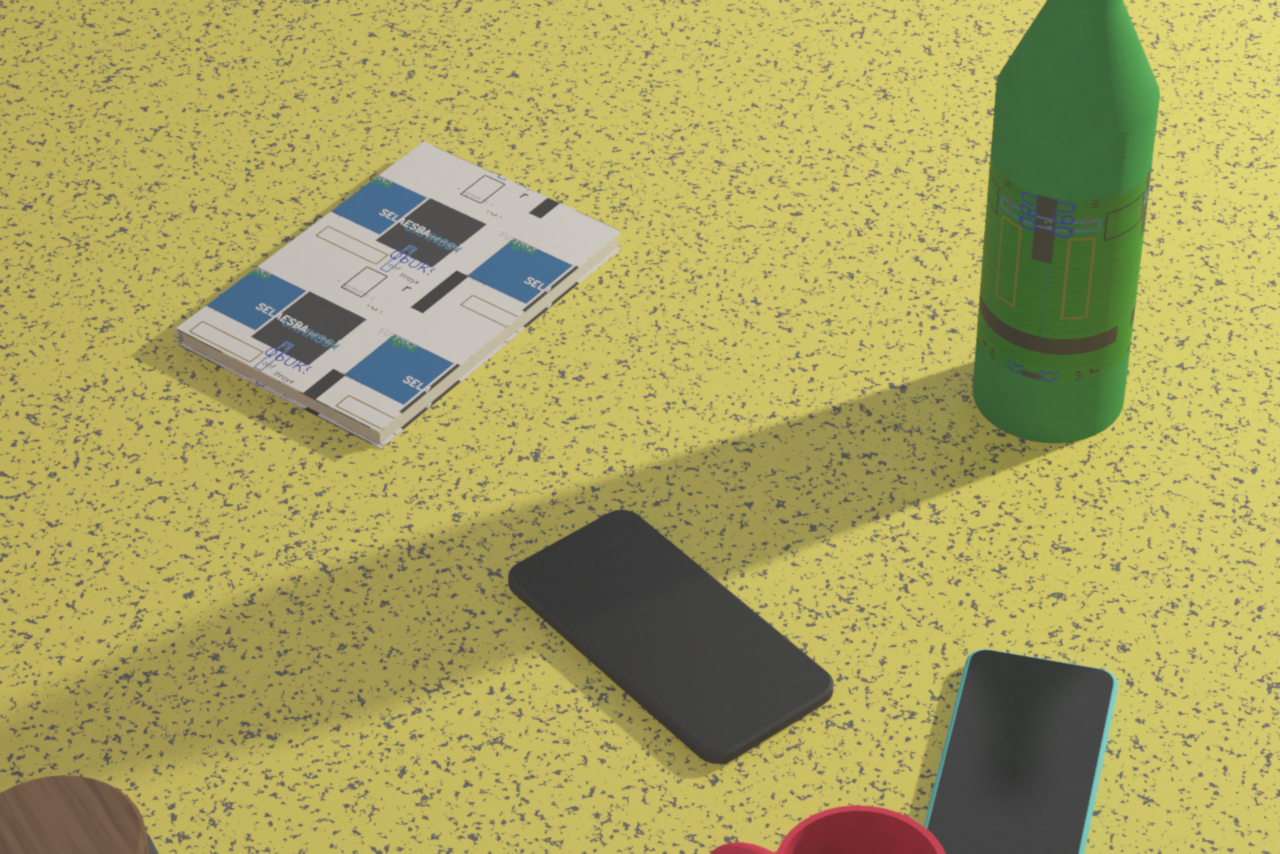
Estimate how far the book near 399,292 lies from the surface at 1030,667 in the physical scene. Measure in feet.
Around 1.3 ft.
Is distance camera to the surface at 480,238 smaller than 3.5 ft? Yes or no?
No.
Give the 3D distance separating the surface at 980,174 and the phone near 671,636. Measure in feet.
Around 1.3 ft.
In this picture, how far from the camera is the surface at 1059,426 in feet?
Around 5.3 ft.
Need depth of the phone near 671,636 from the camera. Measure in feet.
Around 5.0 ft.
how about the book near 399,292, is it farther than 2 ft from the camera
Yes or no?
Yes.
